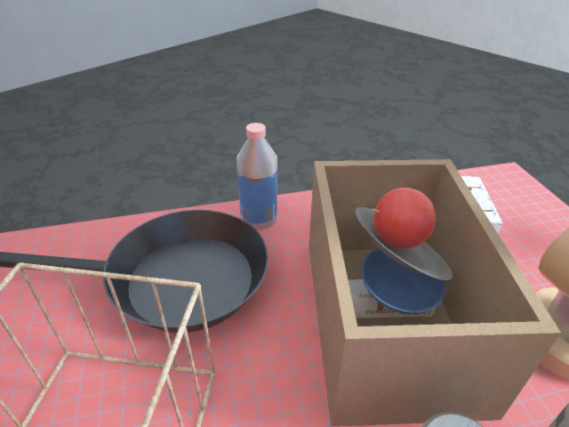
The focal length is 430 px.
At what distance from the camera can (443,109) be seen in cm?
259.9

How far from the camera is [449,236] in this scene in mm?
609

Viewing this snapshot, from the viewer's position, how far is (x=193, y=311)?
2.026ft

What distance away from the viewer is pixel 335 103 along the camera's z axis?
2.65 meters

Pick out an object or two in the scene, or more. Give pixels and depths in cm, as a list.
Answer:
- bowl (400, 285): 58.5 cm
- pan (180, 256): 70.3 cm
- bottle (257, 179): 69.4 cm
- plate (412, 255): 56.7 cm

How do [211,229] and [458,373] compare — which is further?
[211,229]

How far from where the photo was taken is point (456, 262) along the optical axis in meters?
0.59

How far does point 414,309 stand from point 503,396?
0.437 ft

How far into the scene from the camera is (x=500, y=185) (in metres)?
0.88

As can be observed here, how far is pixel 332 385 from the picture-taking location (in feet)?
1.56

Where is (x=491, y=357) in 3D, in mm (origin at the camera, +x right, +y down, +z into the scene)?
(201, 139, 419)

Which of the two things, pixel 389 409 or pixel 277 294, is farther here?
pixel 277 294

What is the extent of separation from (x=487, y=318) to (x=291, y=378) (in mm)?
248

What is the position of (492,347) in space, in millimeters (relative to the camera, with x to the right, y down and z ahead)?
(197, 127, 409)

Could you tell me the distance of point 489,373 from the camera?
0.44m

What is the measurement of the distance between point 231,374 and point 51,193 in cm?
169.2

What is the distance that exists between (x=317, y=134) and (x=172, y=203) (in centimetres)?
90.5

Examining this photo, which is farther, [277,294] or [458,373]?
[277,294]
